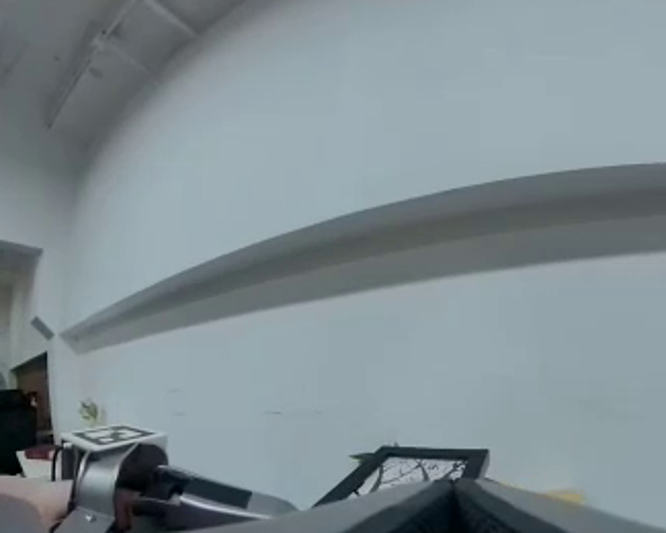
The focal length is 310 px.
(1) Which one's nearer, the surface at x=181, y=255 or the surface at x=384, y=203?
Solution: The surface at x=384, y=203 is nearer the lens.
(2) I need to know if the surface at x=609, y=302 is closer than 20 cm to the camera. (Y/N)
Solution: N
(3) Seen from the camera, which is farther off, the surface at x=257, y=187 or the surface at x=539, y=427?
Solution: Looks like the surface at x=257, y=187.
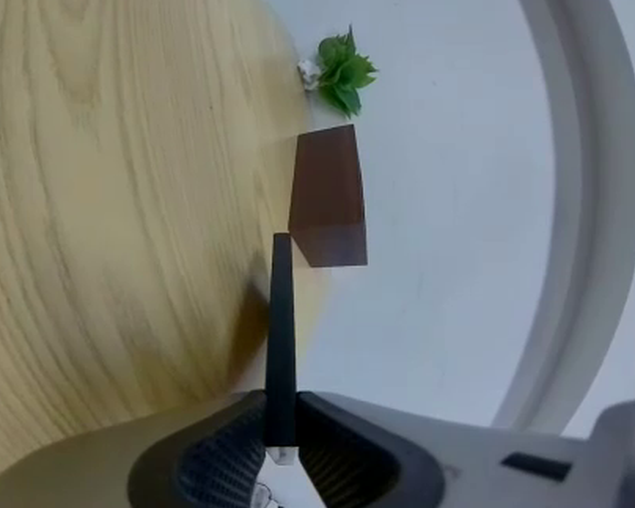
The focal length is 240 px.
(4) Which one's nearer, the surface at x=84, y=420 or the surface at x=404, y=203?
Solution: The surface at x=84, y=420 is nearer the lens.
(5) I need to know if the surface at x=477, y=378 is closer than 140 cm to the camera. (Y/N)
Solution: Y
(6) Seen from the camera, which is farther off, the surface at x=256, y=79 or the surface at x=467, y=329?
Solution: Looks like the surface at x=467, y=329.
